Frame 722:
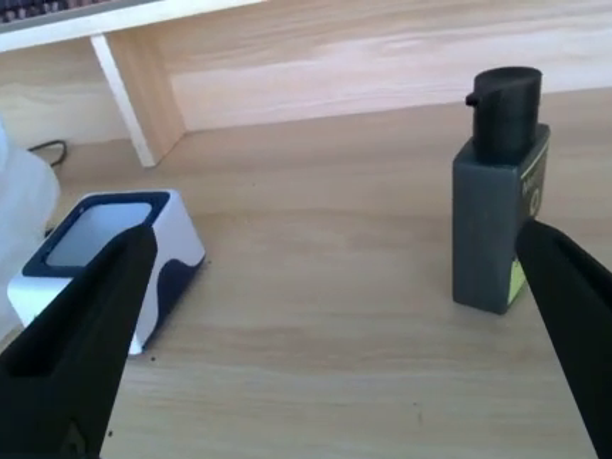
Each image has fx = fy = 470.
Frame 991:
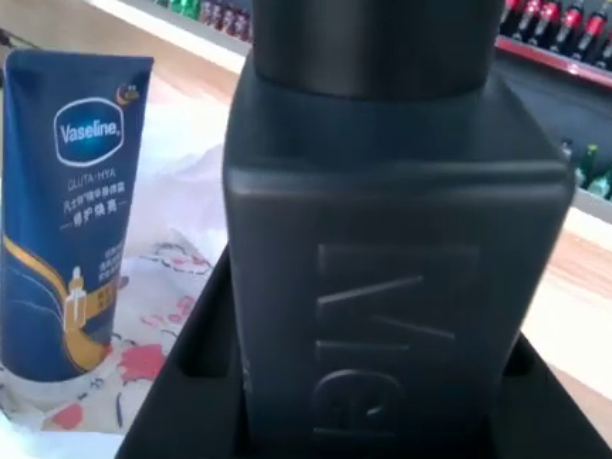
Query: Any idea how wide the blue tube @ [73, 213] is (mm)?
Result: It measures about 62mm.
